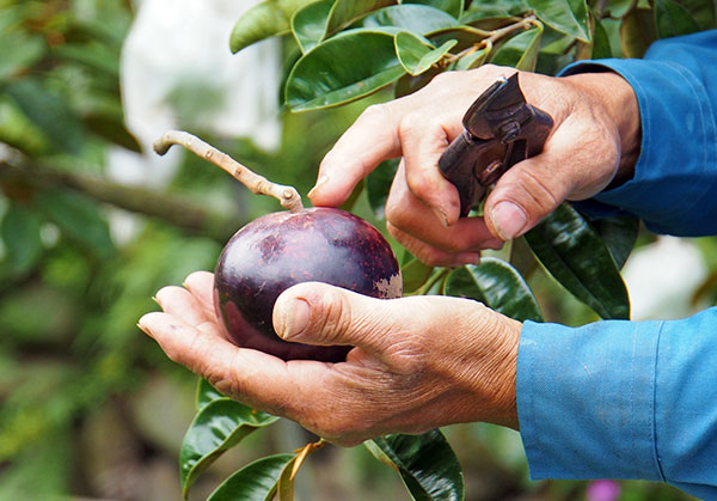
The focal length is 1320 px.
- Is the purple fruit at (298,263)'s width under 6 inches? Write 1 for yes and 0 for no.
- 1
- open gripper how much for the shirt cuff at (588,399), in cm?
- 7.1 centimeters
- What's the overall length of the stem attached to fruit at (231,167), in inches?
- 3.1 inches
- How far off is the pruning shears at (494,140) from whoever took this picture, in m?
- 0.636 meters
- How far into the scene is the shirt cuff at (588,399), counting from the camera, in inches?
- 24.2 inches
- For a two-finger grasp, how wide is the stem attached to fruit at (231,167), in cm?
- 0.7 centimeters
